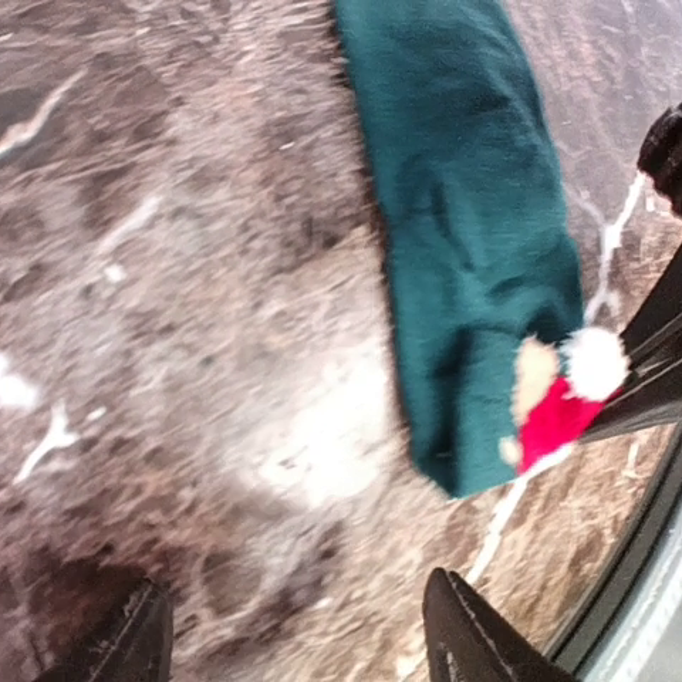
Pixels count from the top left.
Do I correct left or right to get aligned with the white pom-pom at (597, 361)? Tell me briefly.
Right, that's it.
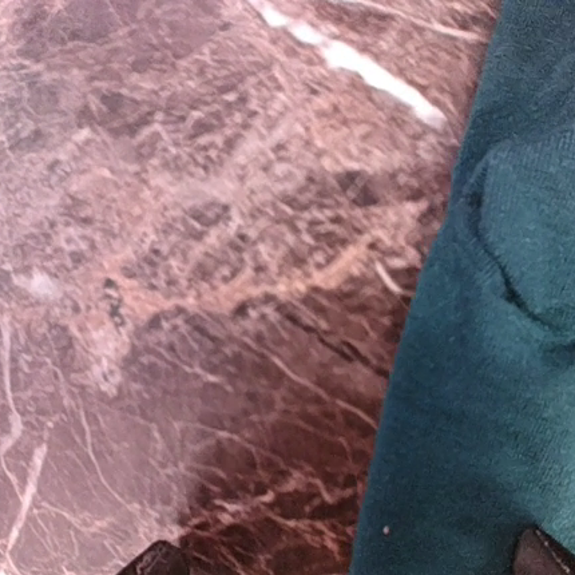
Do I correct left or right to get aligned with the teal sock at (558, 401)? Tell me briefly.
Right, that's it.
